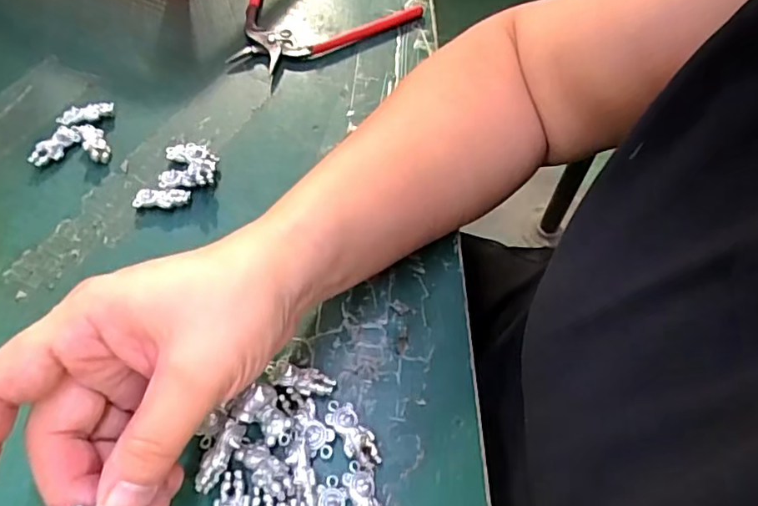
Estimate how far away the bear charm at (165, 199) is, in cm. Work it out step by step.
Opposite edges: (133, 199), (190, 200)
Real size ≈ 3.3 cm
Size in pixels = √((190 - 133)² + (200 - 199)²) = 57 px
Focal length ≈ 580 px
Depth = focal length · real size / size in pixels = 580 · 3.3 / 57 = 33.6 cm
